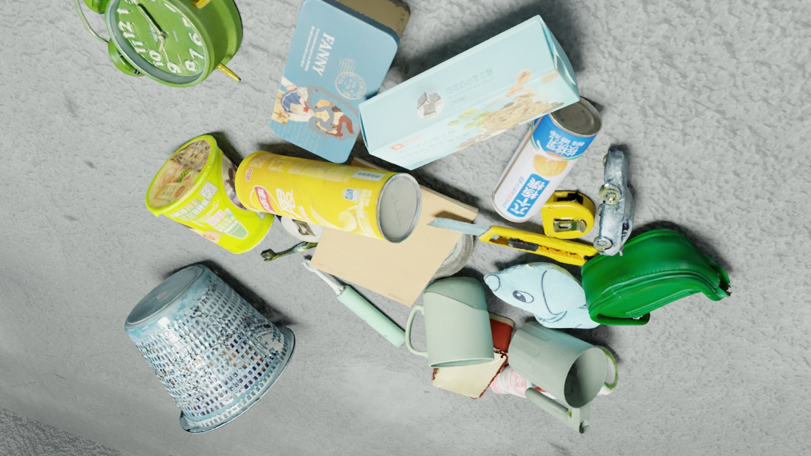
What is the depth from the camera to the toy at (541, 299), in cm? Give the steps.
Edge pixels: (504, 269), (597, 326)
Actual size parallel to the image plane ≈ 13.6 cm
Size in pixels = √((597 − 504)² + (326 − 269)²) = 109 px
Focal length ≈ 580 px
Distance = focal length × actual size ÷ size in pixels = 580 × 13.6 ÷ 109 = 72.4 cm
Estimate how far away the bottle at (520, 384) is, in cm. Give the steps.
Edge pixels: (488, 385), (618, 377)
Actual size parallel to the image plane ≈ 19.2 cm
Size in pixels = √((618 − 488)² + (385 − 377)²) = 130 px
Distance = focal length × actual size ÷ size in pixels = 580 × 19.2 ÷ 130 = 85.7 cm
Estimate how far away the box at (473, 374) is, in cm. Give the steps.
Edge pixels: (441, 389), (512, 319)
Actual size parallel to the image plane ≈ 14.9 cm
Size in pixels = √((512 − 441)² + (389 − 319)²) = 100 px
Distance = focal length × actual size ÷ size in pixels = 580 × 14.9 ÷ 100 = 86.4 cm
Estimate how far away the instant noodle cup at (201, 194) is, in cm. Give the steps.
Edge pixels: (172, 154), (247, 251)
Actual size parallel to the image plane ≈ 15.0 cm
Size in pixels = √((247 − 172)² + (251 − 154)²) = 123 px
Distance = focal length × actual size ÷ size in pixels = 580 × 15.0 ÷ 123 = 70.7 cm
